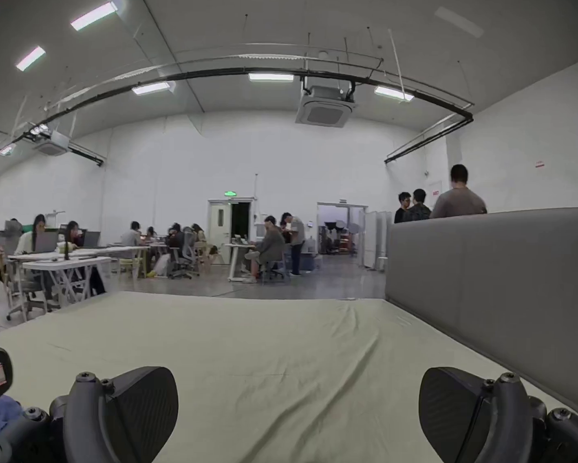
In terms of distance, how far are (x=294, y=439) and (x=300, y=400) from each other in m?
0.129

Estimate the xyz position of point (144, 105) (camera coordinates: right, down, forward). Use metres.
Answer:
(-4.756, -4.320, 6.073)

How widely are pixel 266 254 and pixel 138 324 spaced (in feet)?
11.317

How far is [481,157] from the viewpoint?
18.170ft

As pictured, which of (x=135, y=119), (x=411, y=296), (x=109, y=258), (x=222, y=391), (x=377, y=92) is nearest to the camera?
(x=222, y=391)

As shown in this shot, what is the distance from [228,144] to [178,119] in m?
2.223

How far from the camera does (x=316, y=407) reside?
16.71 inches

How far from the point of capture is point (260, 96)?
654.0 cm

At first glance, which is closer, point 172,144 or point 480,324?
point 480,324

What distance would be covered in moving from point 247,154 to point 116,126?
5.582 meters

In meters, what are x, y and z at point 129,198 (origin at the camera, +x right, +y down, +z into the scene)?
(-5.592, -1.308, 6.926)

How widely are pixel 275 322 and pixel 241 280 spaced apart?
3.700 metres

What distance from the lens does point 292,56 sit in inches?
132.09

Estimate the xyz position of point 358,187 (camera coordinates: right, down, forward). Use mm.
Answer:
(2327, -1517, 7604)

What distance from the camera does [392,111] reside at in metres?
6.779

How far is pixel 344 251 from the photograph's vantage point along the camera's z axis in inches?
318.02

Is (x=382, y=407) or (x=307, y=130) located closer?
(x=382, y=407)

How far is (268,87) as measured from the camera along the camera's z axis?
20.108ft

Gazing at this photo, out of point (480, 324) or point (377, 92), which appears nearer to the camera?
point (480, 324)

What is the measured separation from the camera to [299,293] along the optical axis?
12.367 ft

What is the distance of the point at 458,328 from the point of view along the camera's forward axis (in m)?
0.693

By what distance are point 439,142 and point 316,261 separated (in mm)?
6194

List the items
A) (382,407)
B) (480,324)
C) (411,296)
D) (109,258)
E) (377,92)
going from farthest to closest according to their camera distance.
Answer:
(377,92) > (109,258) > (411,296) > (480,324) > (382,407)
